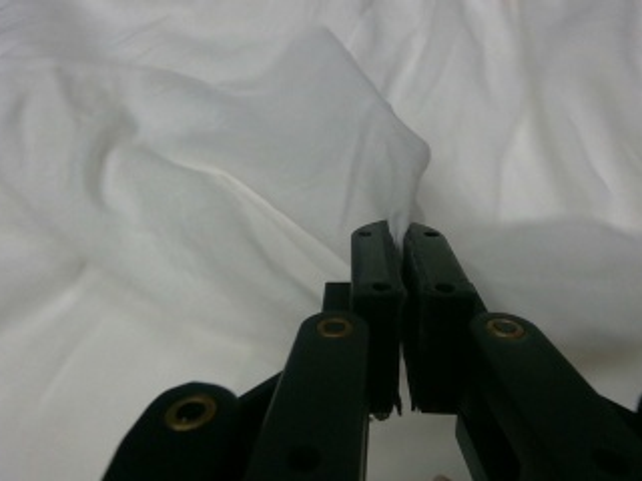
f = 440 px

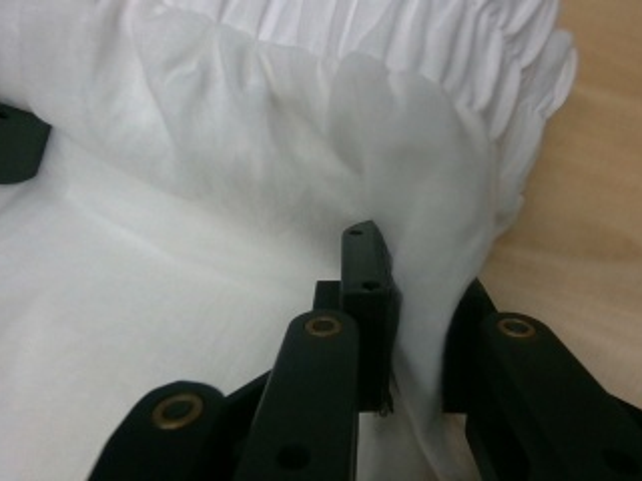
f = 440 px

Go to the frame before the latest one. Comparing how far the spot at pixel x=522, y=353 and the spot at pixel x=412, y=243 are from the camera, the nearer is the spot at pixel x=522, y=353.
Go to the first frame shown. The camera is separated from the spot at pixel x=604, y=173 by 6.8 inches.
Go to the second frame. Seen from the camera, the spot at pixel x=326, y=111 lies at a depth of 4.6 inches.
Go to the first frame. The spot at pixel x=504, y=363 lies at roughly 2.5 inches from the camera.
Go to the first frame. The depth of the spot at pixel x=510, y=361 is 2.5 inches.
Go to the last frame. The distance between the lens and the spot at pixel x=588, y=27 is 5.7 inches.
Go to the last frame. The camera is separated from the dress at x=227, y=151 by 4.7 inches.
